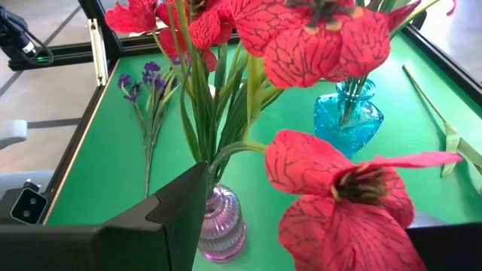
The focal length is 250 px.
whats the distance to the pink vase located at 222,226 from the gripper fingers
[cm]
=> 14.8 centimeters
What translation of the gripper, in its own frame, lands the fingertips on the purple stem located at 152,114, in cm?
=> Left: 17.9 centimeters, down: 7.6 centimeters, forward: 35.6 centimeters
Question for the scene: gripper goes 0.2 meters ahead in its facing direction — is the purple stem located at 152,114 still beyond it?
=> Yes
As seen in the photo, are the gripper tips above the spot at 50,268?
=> Yes
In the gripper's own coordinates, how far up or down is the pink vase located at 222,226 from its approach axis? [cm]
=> Down: 11.2 centimeters
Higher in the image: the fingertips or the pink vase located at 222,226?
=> The fingertips
